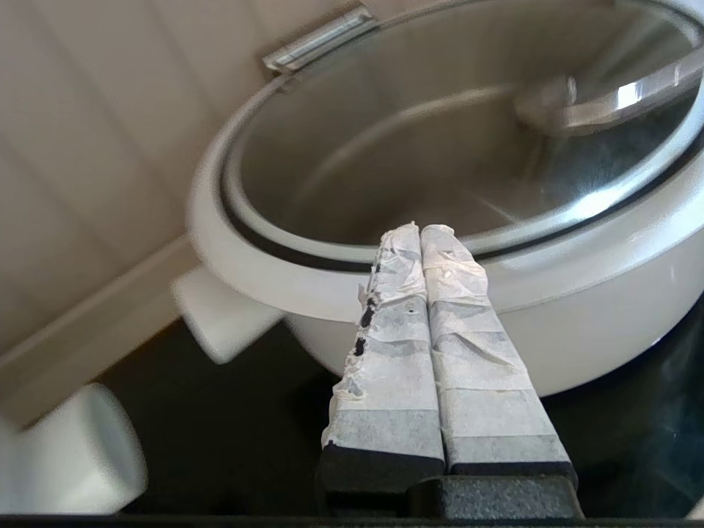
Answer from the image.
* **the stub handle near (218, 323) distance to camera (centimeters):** 28.7
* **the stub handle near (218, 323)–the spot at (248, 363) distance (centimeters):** 10.7
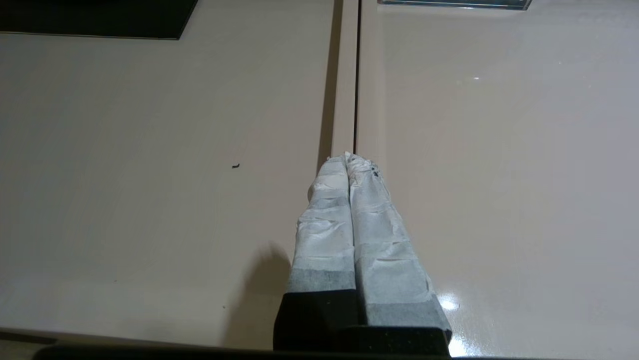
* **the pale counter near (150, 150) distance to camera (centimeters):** 26.1
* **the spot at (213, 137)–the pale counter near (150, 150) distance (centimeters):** 5.2
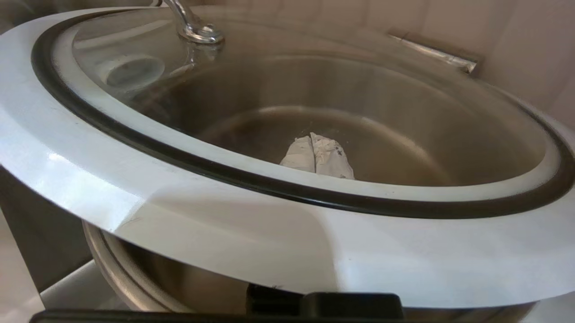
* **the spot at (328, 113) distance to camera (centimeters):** 30.8
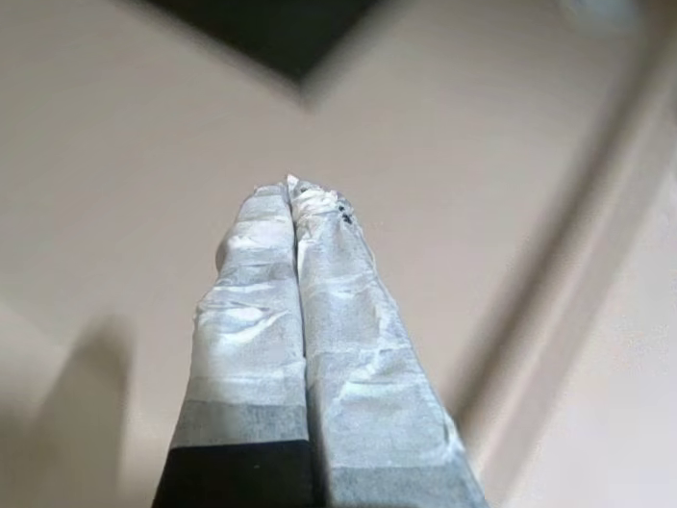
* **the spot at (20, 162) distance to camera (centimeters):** 32.5
